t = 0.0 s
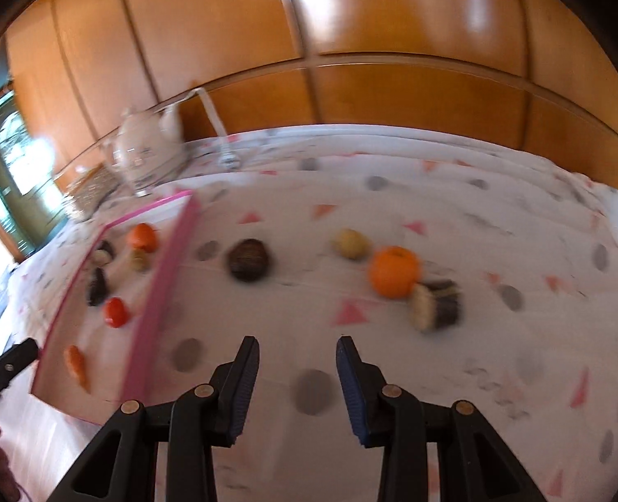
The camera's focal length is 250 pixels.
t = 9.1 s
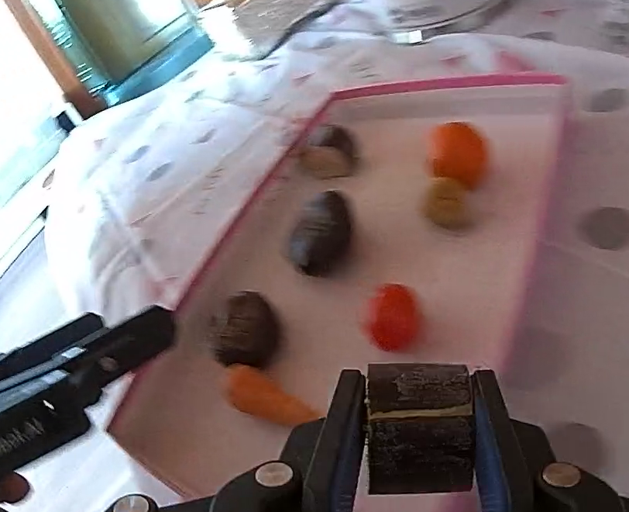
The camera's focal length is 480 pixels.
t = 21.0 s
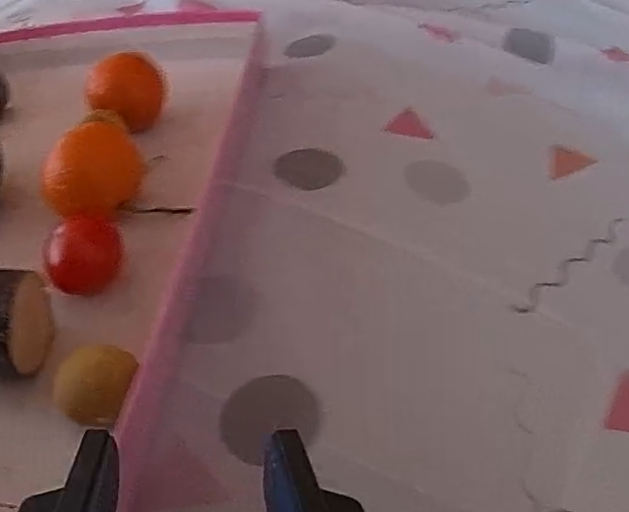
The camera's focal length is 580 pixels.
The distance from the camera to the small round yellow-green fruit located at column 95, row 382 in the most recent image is 15.1 centimeters.
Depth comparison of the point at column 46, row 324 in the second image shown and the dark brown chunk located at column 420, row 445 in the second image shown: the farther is the point at column 46, row 324 in the second image shown.
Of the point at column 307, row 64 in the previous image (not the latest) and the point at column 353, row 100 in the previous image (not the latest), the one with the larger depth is the point at column 307, row 64 in the previous image (not the latest).
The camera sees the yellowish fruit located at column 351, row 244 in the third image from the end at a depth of 21.7 centimeters.
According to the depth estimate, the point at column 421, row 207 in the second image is 27.3 centimeters from the camera.
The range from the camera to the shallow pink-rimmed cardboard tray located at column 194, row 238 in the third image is 18.3 centimeters.
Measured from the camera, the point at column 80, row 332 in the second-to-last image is 23.0 centimeters away.
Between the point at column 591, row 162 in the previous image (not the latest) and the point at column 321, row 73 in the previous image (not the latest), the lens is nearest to the point at column 591, row 162 in the previous image (not the latest).
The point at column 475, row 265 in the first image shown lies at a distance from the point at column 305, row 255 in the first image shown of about 16.2 centimeters.
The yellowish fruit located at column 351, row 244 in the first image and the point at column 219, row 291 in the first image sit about 12.4 centimeters from each other.
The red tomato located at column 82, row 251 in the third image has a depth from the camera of 18.9 centimeters.
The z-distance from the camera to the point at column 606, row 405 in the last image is 18.2 centimeters.
